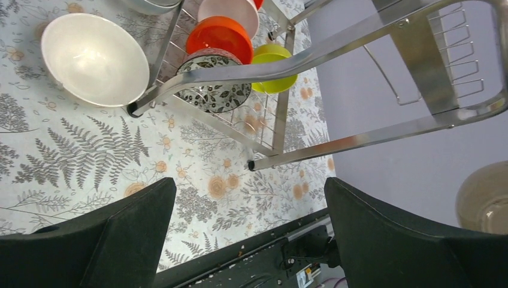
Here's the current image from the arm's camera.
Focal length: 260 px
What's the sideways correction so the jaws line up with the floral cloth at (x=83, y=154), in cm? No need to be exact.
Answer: left by 22
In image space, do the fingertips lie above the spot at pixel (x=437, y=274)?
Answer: yes
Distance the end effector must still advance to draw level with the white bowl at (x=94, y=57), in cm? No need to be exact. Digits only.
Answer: 24
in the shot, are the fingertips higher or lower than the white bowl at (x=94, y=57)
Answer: lower
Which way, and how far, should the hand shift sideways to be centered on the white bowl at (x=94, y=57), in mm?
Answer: left by 222
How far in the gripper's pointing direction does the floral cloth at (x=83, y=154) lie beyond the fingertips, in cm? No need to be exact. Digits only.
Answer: 12
